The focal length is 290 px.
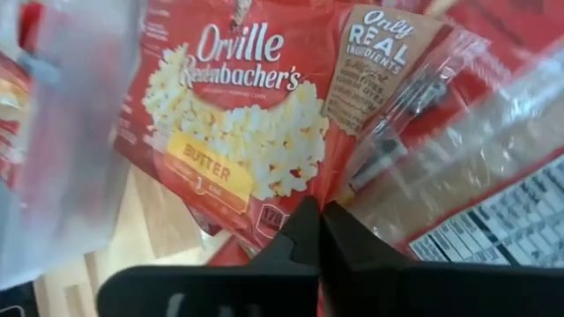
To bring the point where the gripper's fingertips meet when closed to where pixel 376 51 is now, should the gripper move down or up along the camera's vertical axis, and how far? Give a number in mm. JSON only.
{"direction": "up", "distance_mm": 60}

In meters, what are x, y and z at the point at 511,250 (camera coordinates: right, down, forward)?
(0.083, 0.033, 0.103)

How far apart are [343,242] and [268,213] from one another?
0.188ft

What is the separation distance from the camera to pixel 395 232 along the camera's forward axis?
0.391ft

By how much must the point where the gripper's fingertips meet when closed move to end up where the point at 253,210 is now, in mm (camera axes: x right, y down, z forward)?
(-24, 4, 17)

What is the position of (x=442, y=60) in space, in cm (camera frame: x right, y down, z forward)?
(5.9, -3.7, 10.4)

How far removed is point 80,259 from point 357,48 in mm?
289

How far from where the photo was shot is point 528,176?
100mm

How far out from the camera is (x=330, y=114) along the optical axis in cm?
11.7

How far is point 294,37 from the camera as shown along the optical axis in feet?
0.409

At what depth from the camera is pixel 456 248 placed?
10.9 cm

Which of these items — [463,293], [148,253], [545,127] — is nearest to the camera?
[463,293]

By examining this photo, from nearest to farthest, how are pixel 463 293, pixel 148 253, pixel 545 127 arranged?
pixel 463 293
pixel 545 127
pixel 148 253

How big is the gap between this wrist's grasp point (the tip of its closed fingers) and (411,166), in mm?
44

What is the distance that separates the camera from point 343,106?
0.374ft

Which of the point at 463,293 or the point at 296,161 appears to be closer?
the point at 463,293

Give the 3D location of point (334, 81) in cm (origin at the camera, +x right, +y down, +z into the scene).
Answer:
(2.1, -3.2, 11.6)

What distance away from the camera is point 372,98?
10.9 cm

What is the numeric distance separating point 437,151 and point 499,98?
0.090ft

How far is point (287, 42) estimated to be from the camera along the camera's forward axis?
126mm

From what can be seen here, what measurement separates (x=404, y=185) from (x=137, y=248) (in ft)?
0.676

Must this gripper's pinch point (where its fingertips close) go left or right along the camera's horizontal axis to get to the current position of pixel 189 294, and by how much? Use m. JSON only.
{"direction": "left", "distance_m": 0.022}

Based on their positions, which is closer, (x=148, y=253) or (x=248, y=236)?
(x=248, y=236)

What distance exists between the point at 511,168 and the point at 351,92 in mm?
64

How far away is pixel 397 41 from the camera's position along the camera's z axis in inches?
4.15

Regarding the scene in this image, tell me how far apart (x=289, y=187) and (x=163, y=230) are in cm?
13.9
